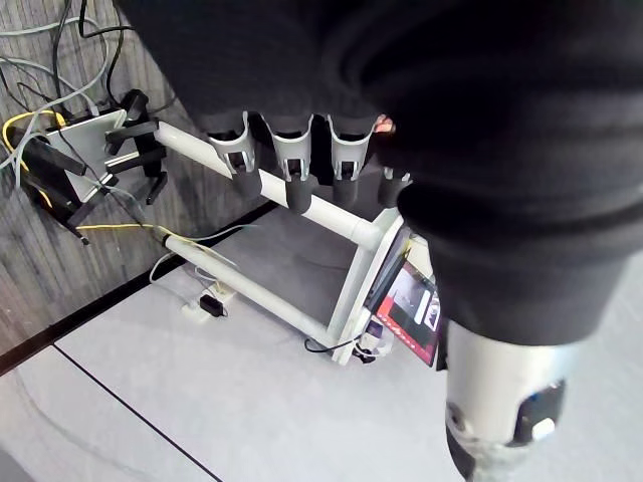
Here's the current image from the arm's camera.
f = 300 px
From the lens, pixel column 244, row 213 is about 1.33 m away.
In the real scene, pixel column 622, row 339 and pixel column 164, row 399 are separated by 1.57 m, point to point.
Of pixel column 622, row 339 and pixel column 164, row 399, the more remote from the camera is pixel column 622, row 339.
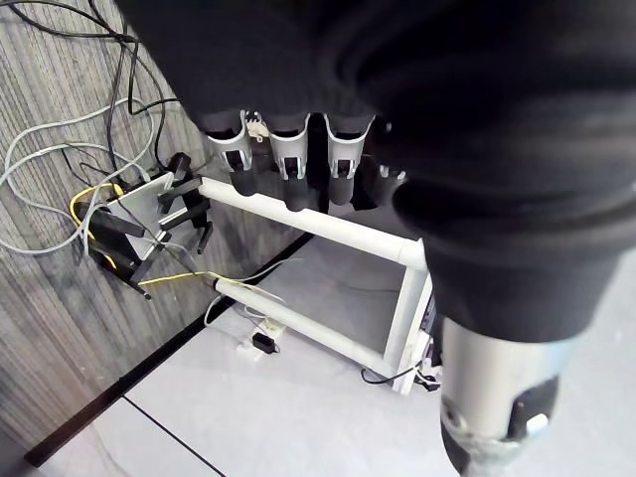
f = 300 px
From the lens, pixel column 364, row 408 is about 0.80 m away.
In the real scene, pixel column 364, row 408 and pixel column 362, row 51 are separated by 0.87 m, point to point.
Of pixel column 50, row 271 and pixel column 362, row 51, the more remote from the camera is pixel column 50, row 271.
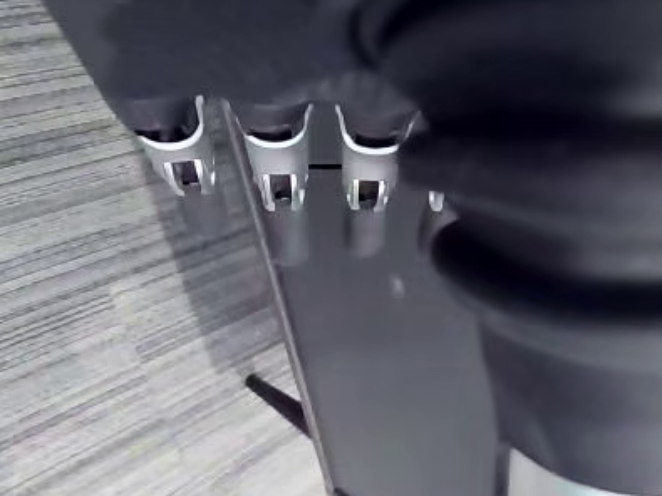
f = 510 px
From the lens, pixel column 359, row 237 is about 0.18 m away.
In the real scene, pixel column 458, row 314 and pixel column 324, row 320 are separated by 0.14 m, point to point.
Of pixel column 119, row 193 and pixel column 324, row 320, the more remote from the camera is pixel column 119, row 193.
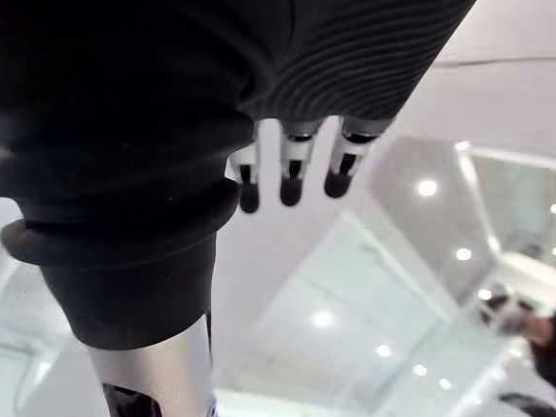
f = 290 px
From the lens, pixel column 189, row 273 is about 0.07 m away.
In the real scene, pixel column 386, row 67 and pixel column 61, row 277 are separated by 0.10 m, point to point.
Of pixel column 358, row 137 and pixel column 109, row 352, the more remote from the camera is pixel column 358, row 137.
